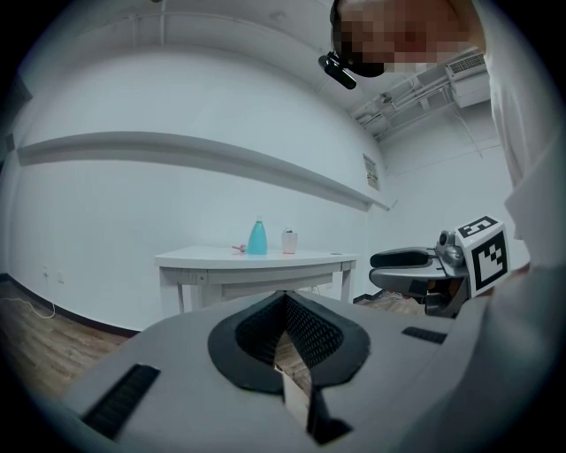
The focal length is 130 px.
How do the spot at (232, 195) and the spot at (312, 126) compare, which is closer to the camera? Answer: the spot at (232, 195)
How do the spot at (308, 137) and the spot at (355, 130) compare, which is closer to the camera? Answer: the spot at (308, 137)
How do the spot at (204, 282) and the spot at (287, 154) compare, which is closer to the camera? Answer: the spot at (204, 282)
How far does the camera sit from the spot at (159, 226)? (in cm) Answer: 68.4 centimeters
